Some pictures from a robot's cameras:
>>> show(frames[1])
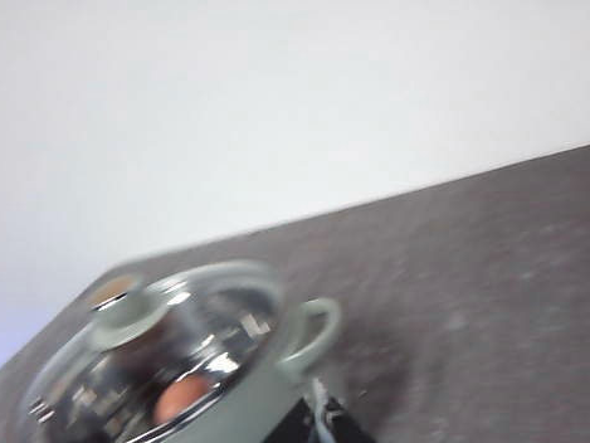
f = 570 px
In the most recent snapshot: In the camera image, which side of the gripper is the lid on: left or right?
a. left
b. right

a

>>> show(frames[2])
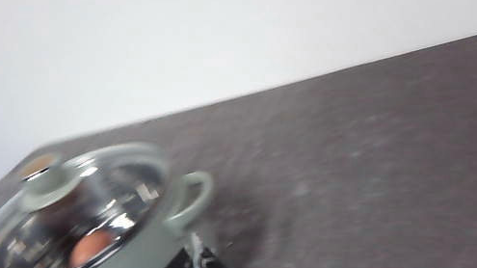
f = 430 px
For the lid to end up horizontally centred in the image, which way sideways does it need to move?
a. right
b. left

a

